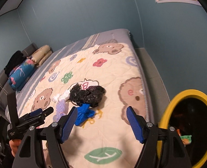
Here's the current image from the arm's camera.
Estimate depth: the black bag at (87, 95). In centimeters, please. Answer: 27.8 cm
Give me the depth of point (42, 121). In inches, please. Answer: 5.8 in
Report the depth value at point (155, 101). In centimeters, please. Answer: 71.8 cm
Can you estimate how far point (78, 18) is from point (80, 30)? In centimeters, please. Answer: 26.6 cm
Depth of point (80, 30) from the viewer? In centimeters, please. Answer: 140.1 cm
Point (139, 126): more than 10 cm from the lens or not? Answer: no
